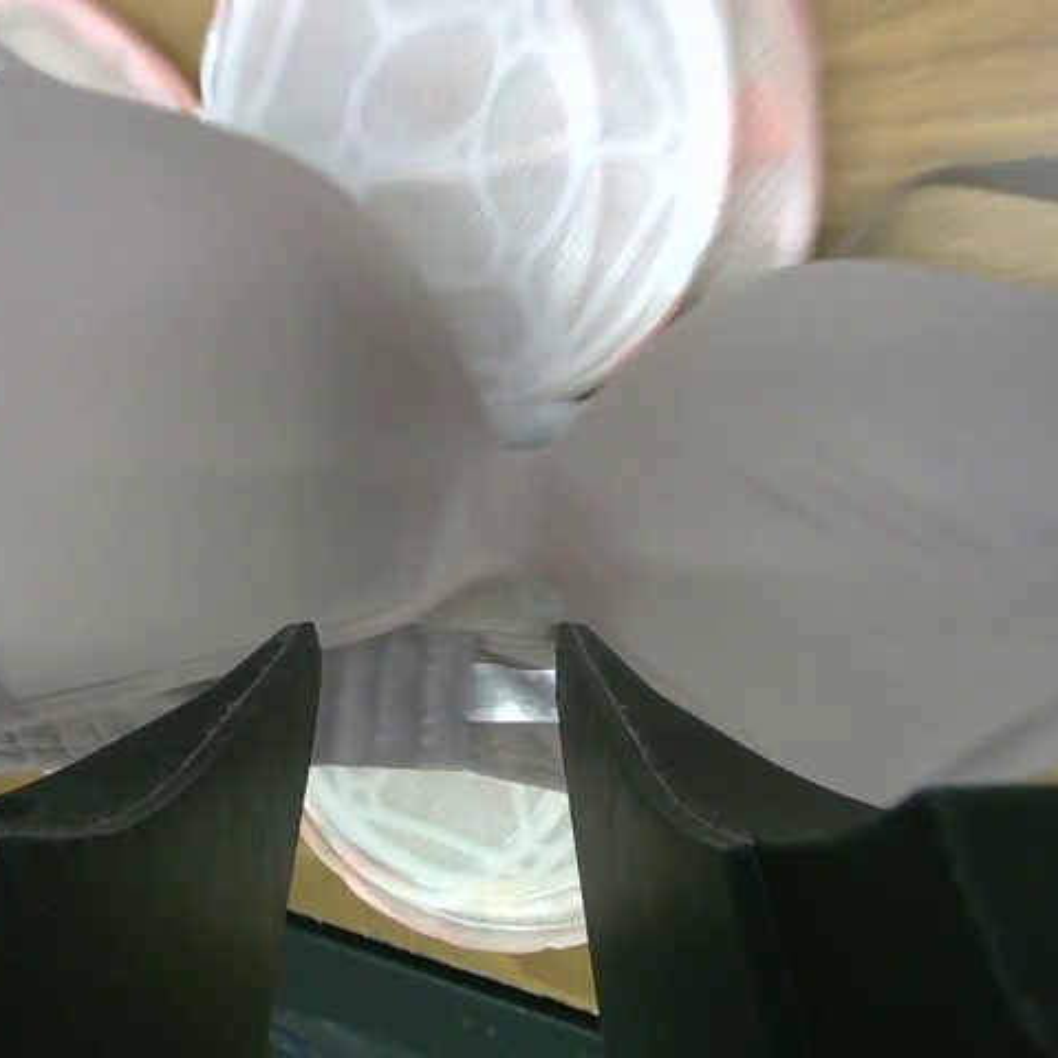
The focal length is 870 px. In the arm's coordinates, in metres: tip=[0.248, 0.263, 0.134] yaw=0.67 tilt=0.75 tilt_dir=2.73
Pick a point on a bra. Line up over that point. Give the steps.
Bra: at (142, 417)
Spot straight below the gripper: (586, 532)
Error right in the image ≈ -0.073 m
Error up in the image ≈ 0.036 m
Image right, in the arm's axes = (cos(yaw), sin(yaw)) = (cos(0.67), sin(0.67)) = (0.784, 0.621)
Image up, in the arm's axes = (-sin(yaw), cos(yaw)) = (-0.621, 0.784)
Move = error right × image right + error up × image up = -0.073 × (0.784, 0.621) + 0.036 × (-0.621, 0.784) = (-0.080, -0.017) m
New position = tip + move = (0.248, 0.263) + (-0.080, -0.017) = (0.168, 0.246) m
Length of the move = √((-0.080)² + (-0.017)²) = 0.082 m
Lined up to begin with (within 0.02 m)? 0.082 ≥ 0.02, so no
